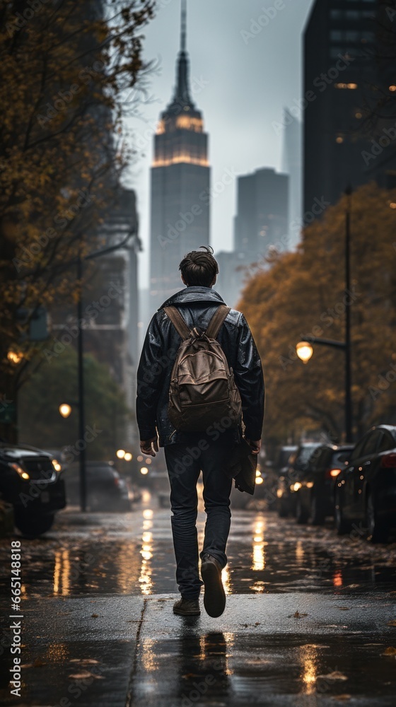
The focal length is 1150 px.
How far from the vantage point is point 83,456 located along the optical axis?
35750 mm

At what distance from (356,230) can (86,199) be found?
21.6m

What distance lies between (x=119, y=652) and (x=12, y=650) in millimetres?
591

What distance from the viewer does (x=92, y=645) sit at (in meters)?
5.64

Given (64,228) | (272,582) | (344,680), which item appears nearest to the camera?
(344,680)

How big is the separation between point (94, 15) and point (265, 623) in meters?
24.2

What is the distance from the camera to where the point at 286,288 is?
46.5 m

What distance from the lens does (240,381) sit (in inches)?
268

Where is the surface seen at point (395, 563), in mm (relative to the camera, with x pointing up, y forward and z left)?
(-1890, 10344, -1782)

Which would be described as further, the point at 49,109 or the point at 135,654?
the point at 49,109

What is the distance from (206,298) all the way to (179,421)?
2.74 ft

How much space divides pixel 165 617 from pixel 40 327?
2235cm

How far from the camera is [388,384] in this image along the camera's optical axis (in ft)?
136

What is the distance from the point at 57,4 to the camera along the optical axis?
18.2 m

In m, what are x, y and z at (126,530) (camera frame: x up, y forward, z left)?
(-2.79, 18.09, 1.12)

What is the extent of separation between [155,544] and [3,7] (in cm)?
757

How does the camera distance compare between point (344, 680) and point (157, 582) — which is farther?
point (157, 582)

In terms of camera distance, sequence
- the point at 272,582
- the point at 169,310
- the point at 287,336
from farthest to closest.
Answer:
the point at 287,336 → the point at 272,582 → the point at 169,310

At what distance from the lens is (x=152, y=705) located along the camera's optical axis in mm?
4258

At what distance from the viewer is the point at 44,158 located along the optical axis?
18.6 meters

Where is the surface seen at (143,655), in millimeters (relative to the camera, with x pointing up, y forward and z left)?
(-1384, 5254, 251)

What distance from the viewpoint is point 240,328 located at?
6859mm

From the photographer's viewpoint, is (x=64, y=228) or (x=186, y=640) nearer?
(x=186, y=640)
